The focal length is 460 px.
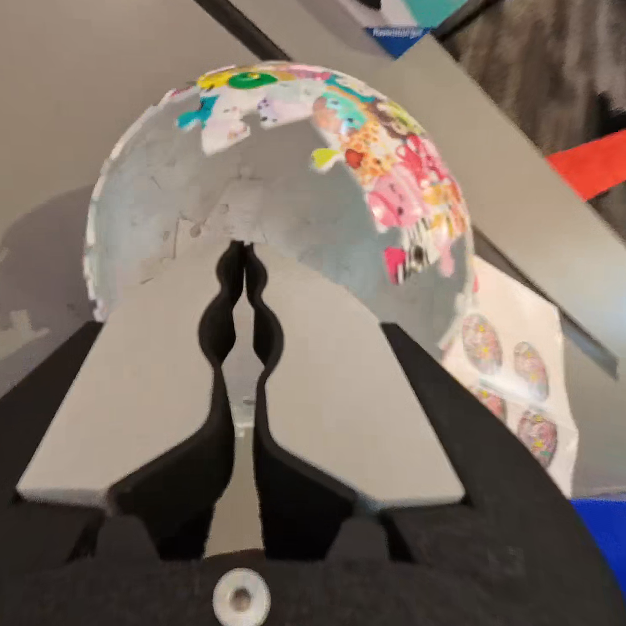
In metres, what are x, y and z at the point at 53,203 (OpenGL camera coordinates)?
(-0.115, 0.049, -0.183)

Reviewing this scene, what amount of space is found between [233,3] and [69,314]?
22.8 cm

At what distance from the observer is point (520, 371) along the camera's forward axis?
0.38 m

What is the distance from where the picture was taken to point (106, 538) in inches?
2.22

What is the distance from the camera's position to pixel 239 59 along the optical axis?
269 mm

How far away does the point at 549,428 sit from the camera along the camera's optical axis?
379mm

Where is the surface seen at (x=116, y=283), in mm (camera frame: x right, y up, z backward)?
(-62, 10, -135)

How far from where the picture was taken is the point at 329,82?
0.12m

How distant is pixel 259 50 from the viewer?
281mm

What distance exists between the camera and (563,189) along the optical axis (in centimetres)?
50.3

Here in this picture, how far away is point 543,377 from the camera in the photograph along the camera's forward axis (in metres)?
0.40

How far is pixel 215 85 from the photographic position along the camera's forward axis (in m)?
0.12

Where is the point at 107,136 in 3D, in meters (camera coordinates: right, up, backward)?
(-0.101, 0.087, -0.205)
